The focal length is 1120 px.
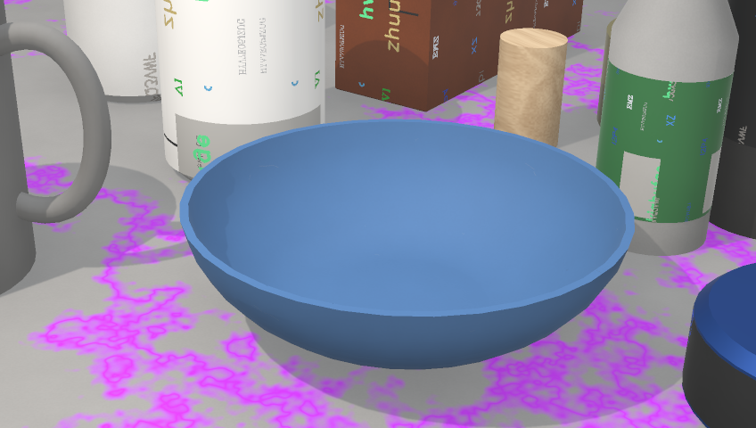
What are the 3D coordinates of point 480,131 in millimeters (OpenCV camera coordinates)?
(42, -34, 460)

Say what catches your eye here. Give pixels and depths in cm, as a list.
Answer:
- cylinder (530, 83): 53.7 cm

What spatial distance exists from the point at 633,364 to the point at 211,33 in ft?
0.717

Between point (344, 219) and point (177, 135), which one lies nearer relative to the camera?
point (344, 219)

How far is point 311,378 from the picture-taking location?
0.374 m

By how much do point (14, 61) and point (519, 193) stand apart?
1.159 feet

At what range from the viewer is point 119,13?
577mm

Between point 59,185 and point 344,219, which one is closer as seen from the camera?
point 344,219

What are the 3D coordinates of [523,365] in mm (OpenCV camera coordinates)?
(50, 52, 384)

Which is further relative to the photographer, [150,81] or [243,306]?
[150,81]

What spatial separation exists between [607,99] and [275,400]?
0.611 feet

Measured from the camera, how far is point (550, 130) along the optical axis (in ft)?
1.807

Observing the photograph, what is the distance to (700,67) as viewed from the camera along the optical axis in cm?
42.4

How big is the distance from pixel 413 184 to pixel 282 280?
0.077 m

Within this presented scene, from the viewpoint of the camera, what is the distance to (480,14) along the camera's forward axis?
62.1cm

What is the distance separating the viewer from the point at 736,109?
0.460 meters

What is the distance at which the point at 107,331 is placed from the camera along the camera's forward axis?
0.398 metres

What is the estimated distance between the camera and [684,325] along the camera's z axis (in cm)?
41.0
